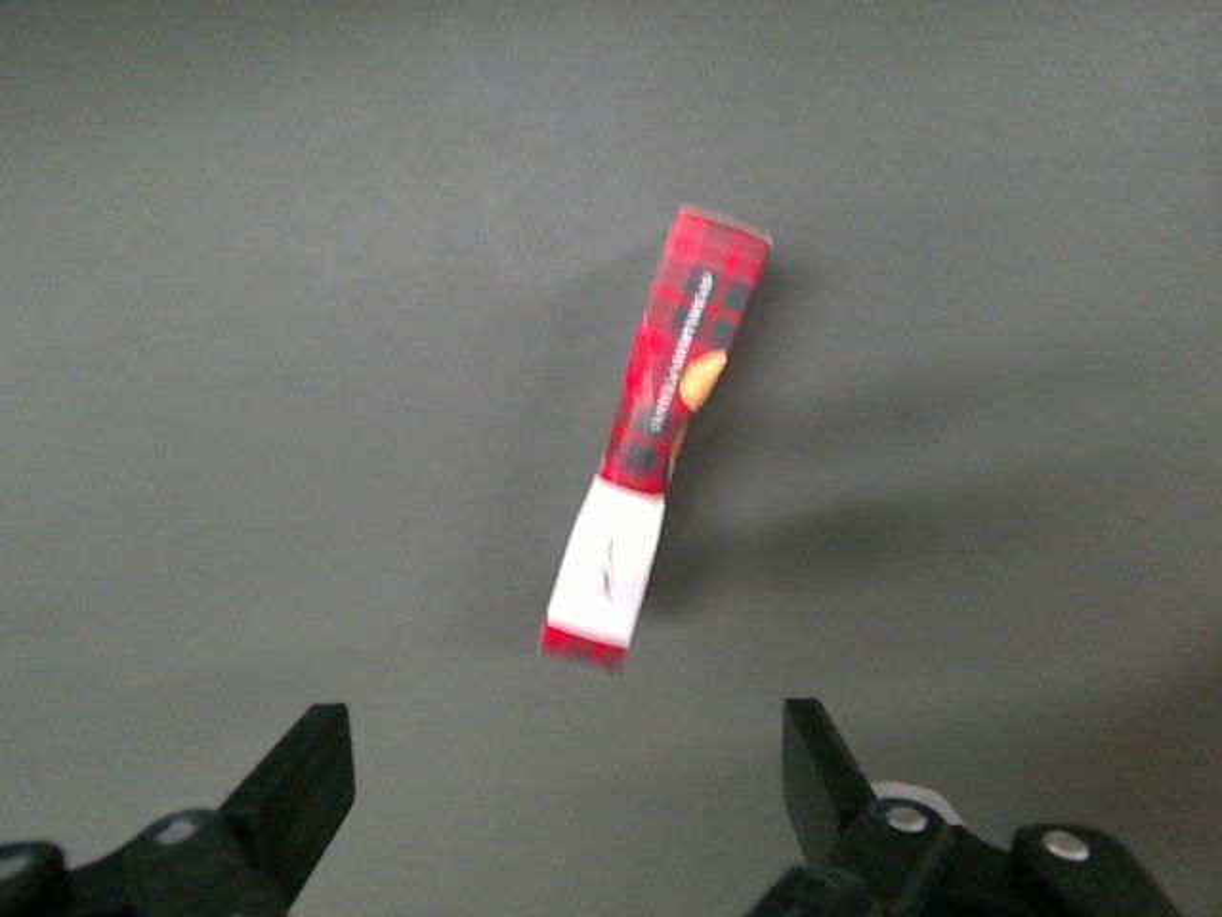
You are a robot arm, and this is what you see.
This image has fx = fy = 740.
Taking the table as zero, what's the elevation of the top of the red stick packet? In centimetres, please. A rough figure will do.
About 10 cm
